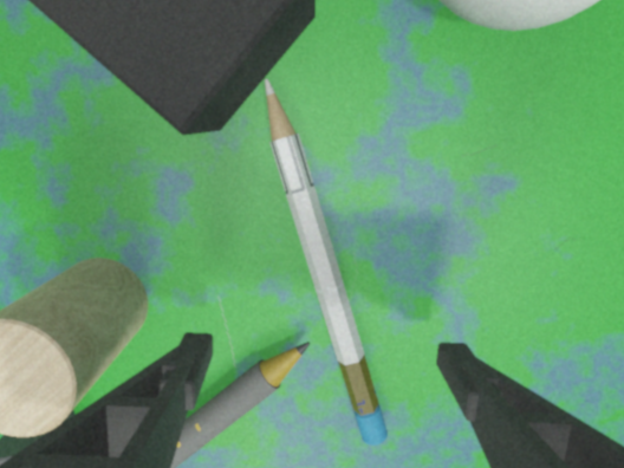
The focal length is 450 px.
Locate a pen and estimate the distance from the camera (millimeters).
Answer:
(234,402), 146 millimeters

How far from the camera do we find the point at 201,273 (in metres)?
0.146

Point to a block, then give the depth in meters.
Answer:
[180, 13], 0.088 meters

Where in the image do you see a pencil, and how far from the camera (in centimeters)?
[324, 271], 13.7 centimeters

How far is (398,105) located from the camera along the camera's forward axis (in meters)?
0.133

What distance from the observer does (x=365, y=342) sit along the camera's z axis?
5.96 inches

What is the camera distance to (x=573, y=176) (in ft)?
0.451

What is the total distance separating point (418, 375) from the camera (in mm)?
154

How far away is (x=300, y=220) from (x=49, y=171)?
0.266ft

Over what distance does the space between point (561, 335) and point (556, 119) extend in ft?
0.223

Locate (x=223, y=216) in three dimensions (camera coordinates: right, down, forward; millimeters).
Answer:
(-28, -5, 141)

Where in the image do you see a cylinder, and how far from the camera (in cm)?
(47, 348), 10.1 cm

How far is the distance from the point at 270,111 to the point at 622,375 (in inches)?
5.53

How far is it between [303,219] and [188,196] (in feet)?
0.123

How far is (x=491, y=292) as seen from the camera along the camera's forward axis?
147 millimetres

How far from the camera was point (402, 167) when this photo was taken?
137 mm

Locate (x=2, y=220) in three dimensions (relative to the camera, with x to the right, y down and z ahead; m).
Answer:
(-0.100, -0.004, 0.142)

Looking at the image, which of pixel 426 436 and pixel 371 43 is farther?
pixel 426 436

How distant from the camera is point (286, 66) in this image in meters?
0.130
